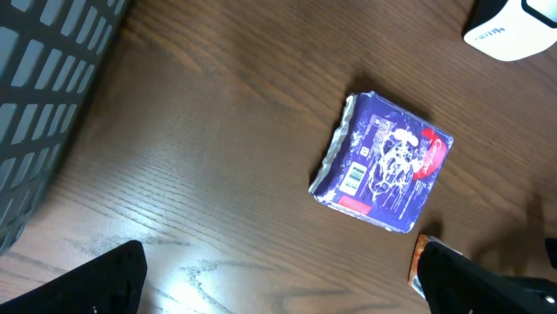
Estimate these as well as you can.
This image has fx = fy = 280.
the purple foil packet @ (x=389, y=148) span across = 12.4 cm.
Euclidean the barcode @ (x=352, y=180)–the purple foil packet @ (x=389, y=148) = 5.2 cm.
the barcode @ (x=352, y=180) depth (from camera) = 29.6 cm.
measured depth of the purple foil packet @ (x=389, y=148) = 30.0 cm.
